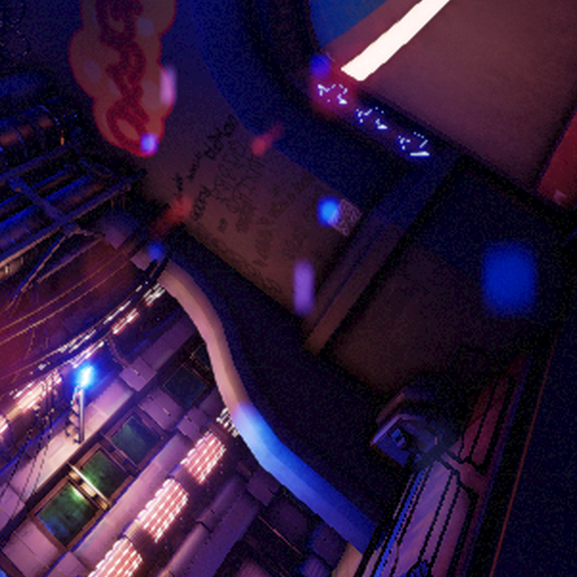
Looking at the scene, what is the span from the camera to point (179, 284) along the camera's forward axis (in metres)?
17.6

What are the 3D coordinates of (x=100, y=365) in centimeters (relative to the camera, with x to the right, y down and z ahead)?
(-578, 219, 1896)

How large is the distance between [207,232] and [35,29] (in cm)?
831

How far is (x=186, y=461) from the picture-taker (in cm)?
1747

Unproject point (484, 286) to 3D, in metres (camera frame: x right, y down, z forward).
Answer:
(4.25, -0.20, 14.32)

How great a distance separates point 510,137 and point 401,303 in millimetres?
9050

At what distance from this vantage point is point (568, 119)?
22.4 metres

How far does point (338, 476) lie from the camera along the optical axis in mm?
15670

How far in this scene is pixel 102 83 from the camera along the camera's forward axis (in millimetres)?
17093

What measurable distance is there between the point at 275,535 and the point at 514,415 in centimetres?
858

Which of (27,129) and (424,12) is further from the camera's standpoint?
(424,12)

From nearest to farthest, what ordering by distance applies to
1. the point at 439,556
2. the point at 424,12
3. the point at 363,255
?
the point at 439,556, the point at 363,255, the point at 424,12

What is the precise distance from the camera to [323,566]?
17.9m

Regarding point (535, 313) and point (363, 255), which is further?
point (363, 255)

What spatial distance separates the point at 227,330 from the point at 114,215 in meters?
4.87

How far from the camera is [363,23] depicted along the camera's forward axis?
70.1ft

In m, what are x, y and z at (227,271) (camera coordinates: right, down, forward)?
(-1.89, -0.64, 18.49)

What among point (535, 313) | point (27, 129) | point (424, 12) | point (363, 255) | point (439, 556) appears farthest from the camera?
point (424, 12)

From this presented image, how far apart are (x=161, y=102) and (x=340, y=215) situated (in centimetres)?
593

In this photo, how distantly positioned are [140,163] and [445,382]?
35.2ft

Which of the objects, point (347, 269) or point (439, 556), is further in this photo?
point (347, 269)

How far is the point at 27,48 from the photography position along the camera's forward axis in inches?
677

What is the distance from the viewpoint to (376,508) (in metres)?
15.6
